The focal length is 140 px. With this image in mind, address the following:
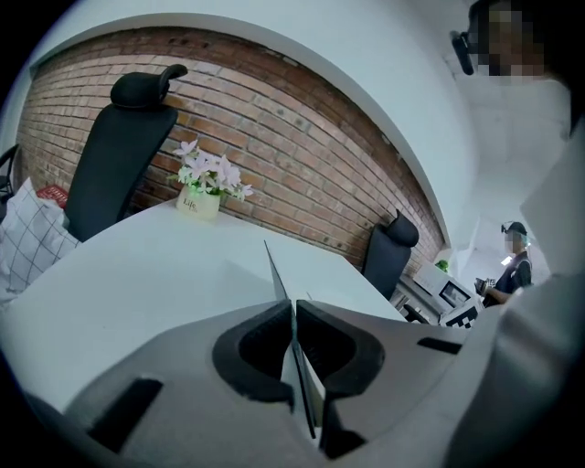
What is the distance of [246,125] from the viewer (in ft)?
1.402

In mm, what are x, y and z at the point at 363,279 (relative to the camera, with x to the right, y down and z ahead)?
(305, 197, 535)

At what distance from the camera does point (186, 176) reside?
10.13 inches

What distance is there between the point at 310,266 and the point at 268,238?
0.175 meters

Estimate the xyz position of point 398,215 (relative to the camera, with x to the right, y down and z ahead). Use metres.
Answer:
(0.623, -0.105, 0.690)

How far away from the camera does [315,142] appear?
1.708 ft

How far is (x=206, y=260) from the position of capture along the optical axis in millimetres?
226

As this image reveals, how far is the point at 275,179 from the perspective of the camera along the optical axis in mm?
540

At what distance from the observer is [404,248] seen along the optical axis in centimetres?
80.1

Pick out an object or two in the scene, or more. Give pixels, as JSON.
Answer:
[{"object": "thin sheet", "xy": [278, 286]}, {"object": "person", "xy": [512, 264]}]

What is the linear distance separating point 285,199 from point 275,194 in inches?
1.98

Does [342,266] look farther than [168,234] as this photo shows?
Yes

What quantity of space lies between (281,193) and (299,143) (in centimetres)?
21.9

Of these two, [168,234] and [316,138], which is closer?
[168,234]

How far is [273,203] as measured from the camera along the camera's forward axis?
0.577 meters

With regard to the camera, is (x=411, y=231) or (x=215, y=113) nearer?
(x=215, y=113)

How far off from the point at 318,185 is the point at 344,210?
204mm

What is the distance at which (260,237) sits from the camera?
452mm
